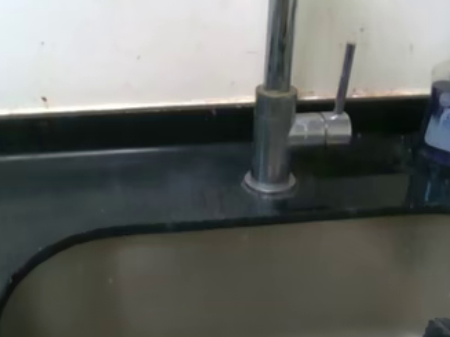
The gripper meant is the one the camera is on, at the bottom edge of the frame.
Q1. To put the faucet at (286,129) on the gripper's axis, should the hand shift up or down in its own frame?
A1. down

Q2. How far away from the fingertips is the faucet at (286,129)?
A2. 33 centimetres

